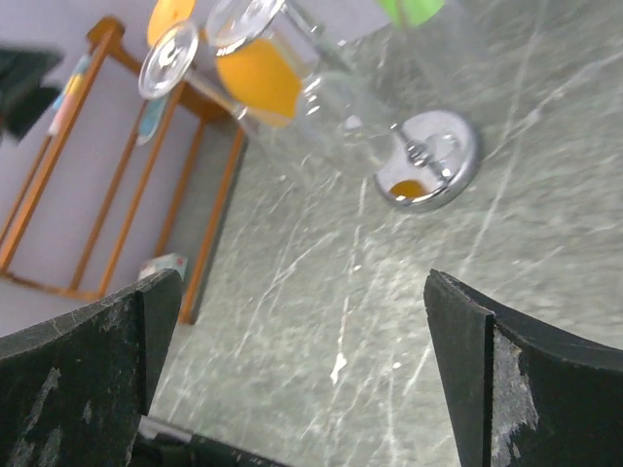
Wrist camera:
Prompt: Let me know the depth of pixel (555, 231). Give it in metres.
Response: 0.422 metres, roughly.

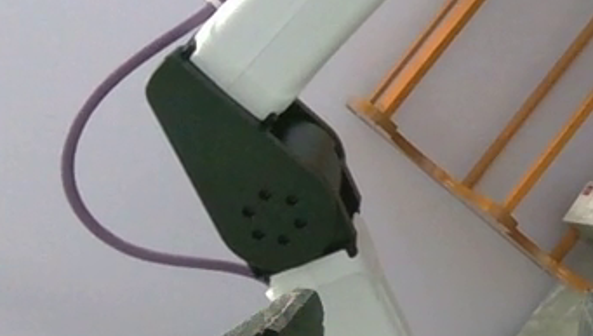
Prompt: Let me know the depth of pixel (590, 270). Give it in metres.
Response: 0.739 metres, roughly.

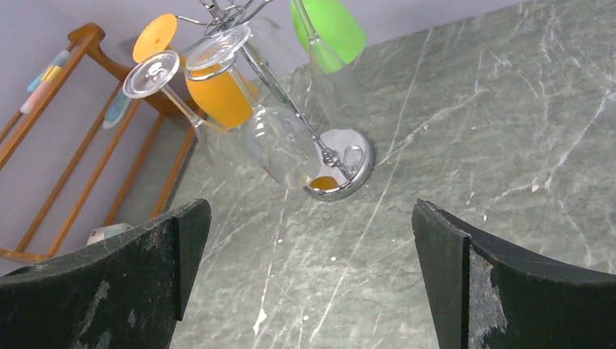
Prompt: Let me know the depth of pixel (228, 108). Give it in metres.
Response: 0.529 metres, roughly.

